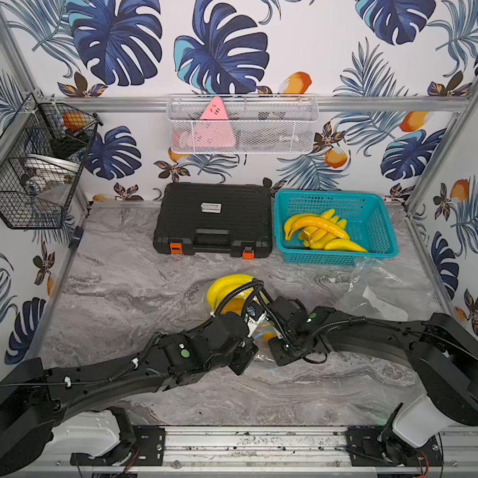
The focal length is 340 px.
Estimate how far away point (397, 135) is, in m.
1.060
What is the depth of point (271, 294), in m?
1.015
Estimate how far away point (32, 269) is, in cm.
97.6
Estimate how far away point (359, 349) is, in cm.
57.6
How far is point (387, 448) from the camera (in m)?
0.673
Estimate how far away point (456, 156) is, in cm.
105.4
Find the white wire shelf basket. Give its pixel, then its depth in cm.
(277, 128), 96.0 cm
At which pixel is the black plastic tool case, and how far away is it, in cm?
(191, 219), 110.2 cm
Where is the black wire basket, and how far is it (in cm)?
(49, 146), 94.9 cm
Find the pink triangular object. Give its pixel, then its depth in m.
(212, 130), 0.885 m
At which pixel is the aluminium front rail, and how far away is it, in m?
(193, 449), 0.774 m
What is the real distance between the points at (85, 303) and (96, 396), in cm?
57.4
